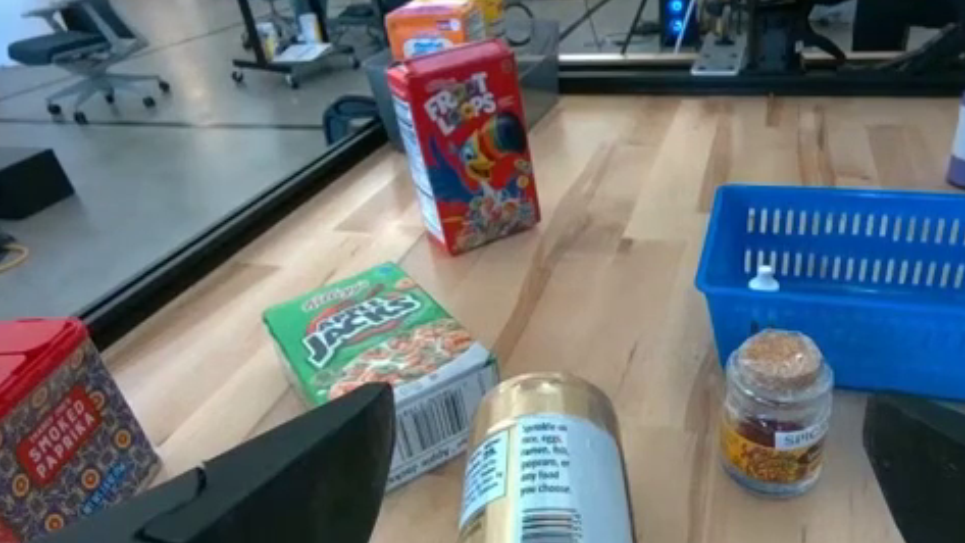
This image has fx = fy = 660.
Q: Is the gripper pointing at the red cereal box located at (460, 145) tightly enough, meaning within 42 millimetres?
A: no
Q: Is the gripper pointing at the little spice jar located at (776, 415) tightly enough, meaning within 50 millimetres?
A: no
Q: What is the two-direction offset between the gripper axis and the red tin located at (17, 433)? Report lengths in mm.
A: The alignment correction needed for the red tin located at (17, 433) in the end effector's frame is 225 millimetres left and 81 millimetres down.
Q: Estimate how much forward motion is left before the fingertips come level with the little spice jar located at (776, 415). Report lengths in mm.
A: The little spice jar located at (776, 415) is 148 millimetres ahead.
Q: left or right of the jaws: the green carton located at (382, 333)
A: Going by the photo, left.
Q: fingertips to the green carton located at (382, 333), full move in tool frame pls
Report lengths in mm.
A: The fingertips will meet the green carton located at (382, 333) after a gripper-frame move of 113 millimetres left, 84 millimetres down and 229 millimetres forward.
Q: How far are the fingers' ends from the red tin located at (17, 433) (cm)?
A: Close to 26.9 centimetres.
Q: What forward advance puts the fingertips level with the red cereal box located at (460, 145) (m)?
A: Still 0.392 metres.
